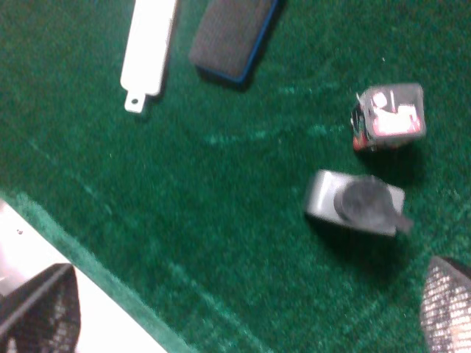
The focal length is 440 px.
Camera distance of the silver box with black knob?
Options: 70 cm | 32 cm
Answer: 32 cm
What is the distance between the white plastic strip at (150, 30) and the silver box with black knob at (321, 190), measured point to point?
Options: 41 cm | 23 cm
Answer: 23 cm
